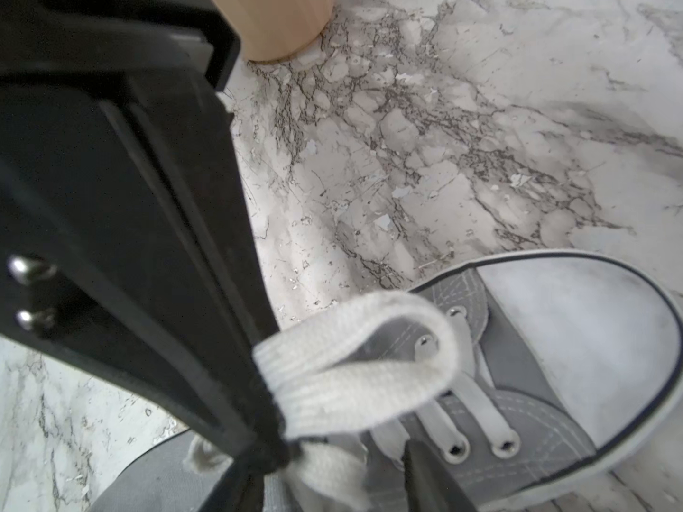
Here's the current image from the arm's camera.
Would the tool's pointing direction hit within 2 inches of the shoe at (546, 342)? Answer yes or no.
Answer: No
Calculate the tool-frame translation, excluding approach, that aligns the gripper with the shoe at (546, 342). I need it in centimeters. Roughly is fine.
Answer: To center the shoe at (546, 342) on the tool axis, the gripper moves 8 centimeters right and 2 centimeters up.
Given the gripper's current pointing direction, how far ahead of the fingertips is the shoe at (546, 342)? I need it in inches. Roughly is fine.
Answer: About 1 inch, forward only.
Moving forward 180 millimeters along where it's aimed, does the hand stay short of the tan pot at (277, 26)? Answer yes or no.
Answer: Yes
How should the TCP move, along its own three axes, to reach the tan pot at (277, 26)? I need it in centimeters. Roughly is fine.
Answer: It's 4 centimeters left, 15 centimeters up and 27 centimeters forward.
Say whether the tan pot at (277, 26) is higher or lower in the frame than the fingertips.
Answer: In the frame, the tan pot at (277, 26) appears higher than the fingertips.
